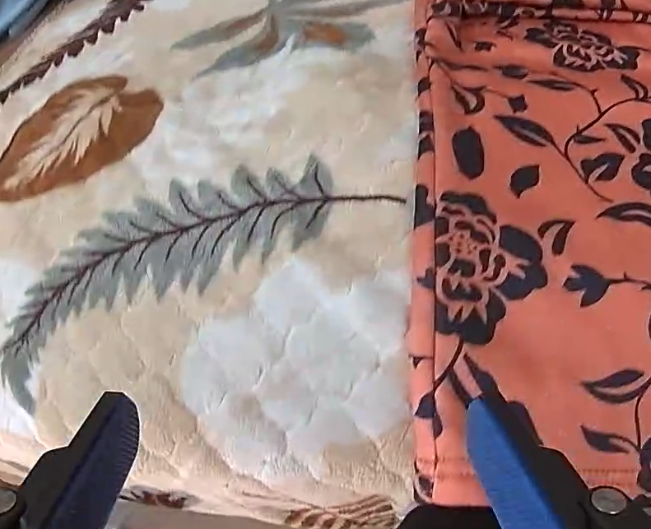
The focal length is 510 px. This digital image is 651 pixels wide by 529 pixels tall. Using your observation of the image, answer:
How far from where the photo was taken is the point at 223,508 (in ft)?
0.834

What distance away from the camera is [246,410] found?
8.45 inches

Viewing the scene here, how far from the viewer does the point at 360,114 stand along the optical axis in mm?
261

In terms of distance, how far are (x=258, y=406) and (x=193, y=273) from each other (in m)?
0.073

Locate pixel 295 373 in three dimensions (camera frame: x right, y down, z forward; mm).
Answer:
(-13, 47, 216)

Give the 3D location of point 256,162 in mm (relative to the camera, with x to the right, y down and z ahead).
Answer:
(-37, -56, 270)

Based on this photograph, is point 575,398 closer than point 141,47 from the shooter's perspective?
Yes

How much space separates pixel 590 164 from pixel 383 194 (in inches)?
4.31

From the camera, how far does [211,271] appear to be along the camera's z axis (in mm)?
239

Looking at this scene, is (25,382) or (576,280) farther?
(25,382)

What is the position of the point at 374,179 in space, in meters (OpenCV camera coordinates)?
(0.025, -0.042, 0.247)

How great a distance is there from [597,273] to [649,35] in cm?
21.9

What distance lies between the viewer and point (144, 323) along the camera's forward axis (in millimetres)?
234

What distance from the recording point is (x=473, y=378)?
193mm

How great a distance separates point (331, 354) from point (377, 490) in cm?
7.0

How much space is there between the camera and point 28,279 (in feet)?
0.836

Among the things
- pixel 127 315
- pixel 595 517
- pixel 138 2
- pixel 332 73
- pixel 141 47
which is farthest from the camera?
pixel 138 2

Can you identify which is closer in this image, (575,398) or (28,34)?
(575,398)

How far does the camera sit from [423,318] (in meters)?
0.204

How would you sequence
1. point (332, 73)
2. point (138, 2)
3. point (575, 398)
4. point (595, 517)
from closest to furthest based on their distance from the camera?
1. point (595, 517)
2. point (575, 398)
3. point (332, 73)
4. point (138, 2)

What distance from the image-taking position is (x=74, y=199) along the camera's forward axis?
277mm

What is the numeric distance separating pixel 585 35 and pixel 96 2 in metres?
0.456

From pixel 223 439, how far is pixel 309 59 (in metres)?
0.219
